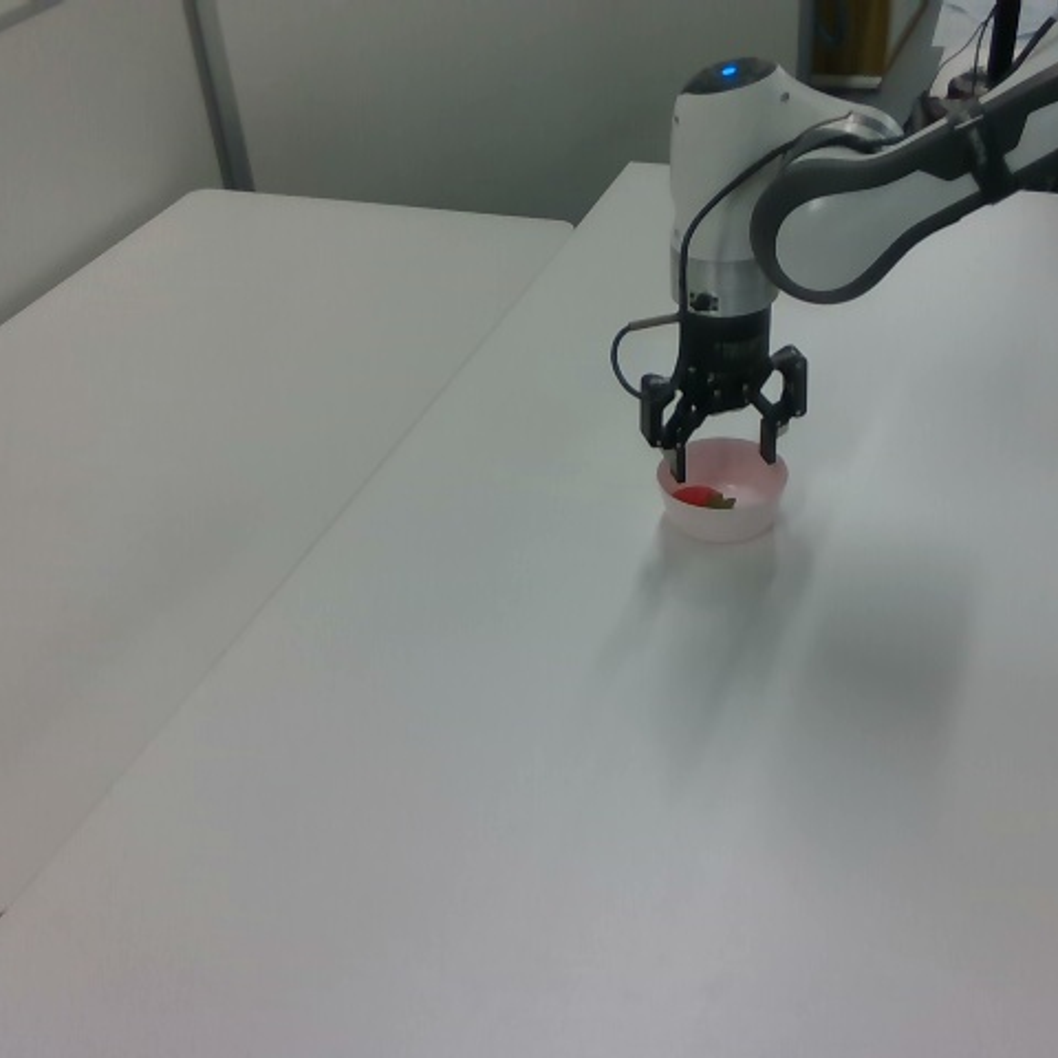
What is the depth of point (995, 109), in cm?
84.8
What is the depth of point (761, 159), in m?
0.980
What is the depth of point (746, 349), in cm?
107.8
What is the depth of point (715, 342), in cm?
107.3
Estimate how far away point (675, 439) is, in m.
1.141
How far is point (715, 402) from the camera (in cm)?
112.1
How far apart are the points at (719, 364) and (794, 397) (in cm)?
9.9
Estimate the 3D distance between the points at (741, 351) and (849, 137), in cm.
19.9
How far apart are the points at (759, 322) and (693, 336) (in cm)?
5.4
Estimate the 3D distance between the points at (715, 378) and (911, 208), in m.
0.267
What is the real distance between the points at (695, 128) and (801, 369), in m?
0.247
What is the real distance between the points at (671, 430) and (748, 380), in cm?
7.9
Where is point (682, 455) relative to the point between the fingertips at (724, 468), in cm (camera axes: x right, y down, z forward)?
-4.0, -1.0, -3.3
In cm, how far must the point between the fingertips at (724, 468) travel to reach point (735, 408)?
6.7
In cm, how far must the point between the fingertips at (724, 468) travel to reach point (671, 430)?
7.0
